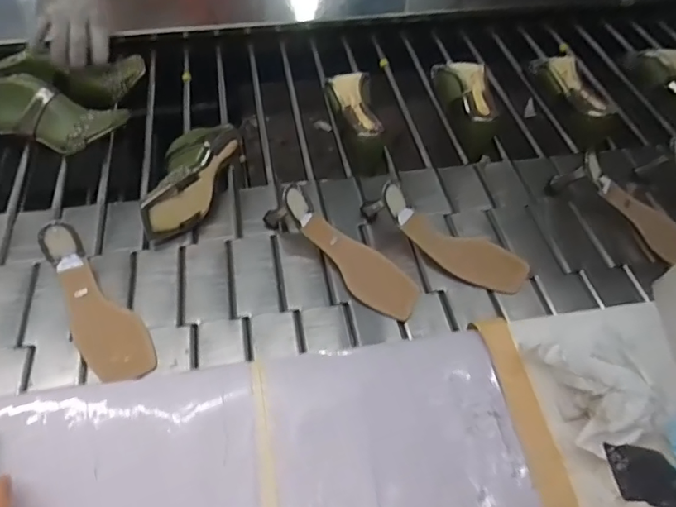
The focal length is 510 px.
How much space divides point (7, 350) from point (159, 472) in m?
0.26

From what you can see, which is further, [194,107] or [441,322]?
[194,107]

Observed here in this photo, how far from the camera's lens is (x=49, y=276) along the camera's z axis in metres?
0.65

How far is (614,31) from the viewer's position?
1.04 m

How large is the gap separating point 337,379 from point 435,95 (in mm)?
596

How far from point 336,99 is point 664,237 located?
20.34 inches

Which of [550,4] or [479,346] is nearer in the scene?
[479,346]

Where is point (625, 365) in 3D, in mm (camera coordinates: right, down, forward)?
(285, 111, 535)

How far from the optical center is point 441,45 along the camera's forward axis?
100.4 centimetres

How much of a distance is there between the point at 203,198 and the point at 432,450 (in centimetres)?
42.9

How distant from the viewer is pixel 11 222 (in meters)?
0.69

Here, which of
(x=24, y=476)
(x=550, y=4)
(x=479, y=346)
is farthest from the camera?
(x=550, y=4)

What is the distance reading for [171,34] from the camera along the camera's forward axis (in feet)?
3.23

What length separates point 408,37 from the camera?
1021mm

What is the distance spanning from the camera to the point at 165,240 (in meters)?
0.70

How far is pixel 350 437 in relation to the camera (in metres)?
0.50

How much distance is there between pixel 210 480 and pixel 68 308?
0.942 feet

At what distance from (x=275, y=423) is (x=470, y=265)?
0.33 meters

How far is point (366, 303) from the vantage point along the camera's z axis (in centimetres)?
65.9

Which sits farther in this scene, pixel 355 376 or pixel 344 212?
pixel 344 212

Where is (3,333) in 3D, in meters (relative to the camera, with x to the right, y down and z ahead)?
(-0.405, 0.097, 0.593)

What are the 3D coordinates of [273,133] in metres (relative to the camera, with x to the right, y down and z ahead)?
(-0.140, -0.254, 1.064)

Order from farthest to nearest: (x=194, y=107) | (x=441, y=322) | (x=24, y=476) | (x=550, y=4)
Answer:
1. (x=550, y=4)
2. (x=194, y=107)
3. (x=441, y=322)
4. (x=24, y=476)
